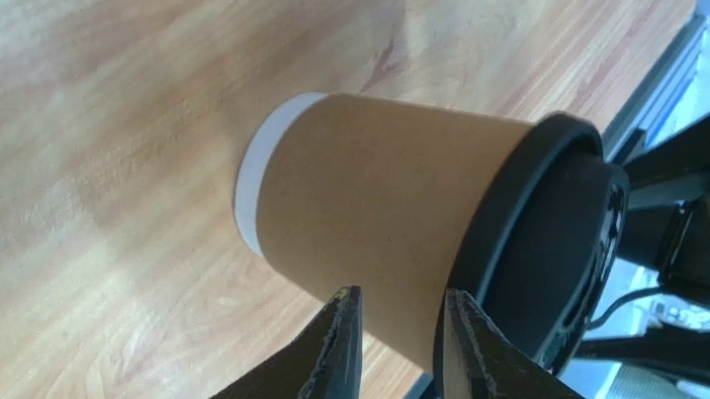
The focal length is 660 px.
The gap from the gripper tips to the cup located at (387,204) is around thirty-five millimetres.
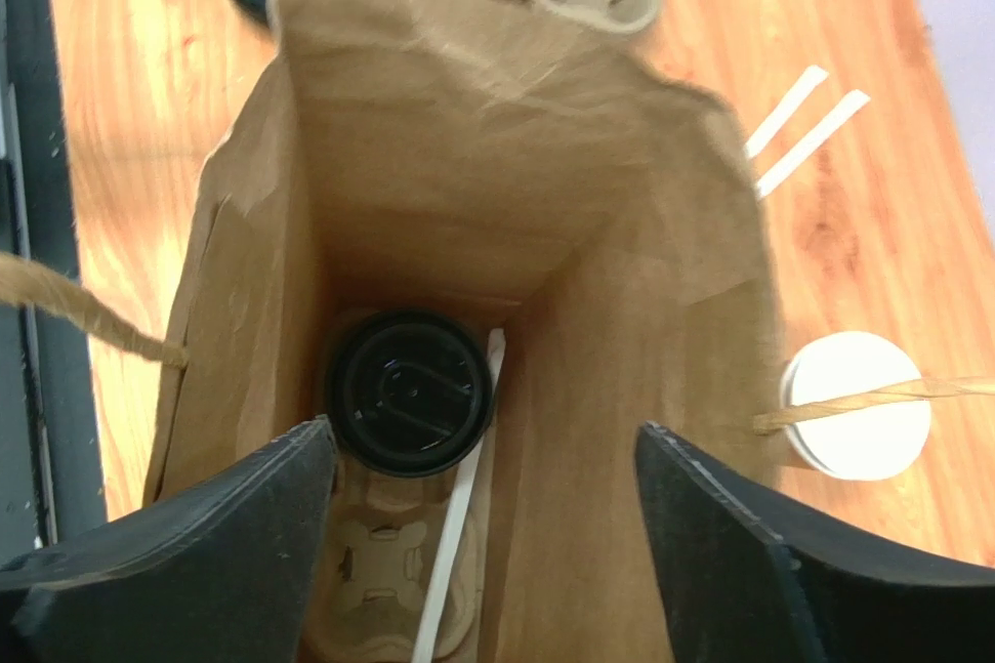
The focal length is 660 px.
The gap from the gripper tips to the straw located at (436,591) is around two hundred ninety-three millimetres.
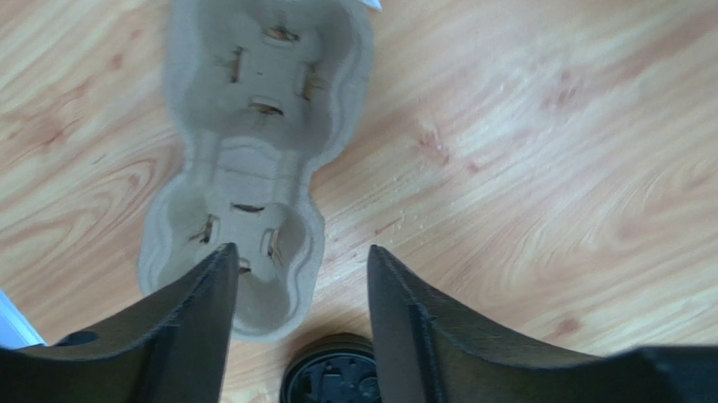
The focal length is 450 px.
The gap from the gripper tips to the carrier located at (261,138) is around one hundred ten millimetres.
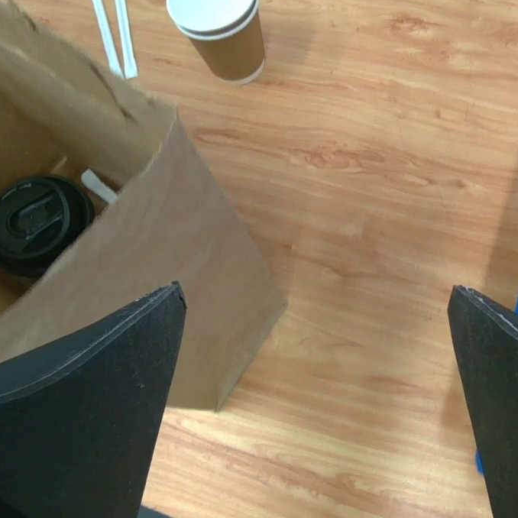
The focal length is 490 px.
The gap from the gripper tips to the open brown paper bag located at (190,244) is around one hundred ten millimetres.
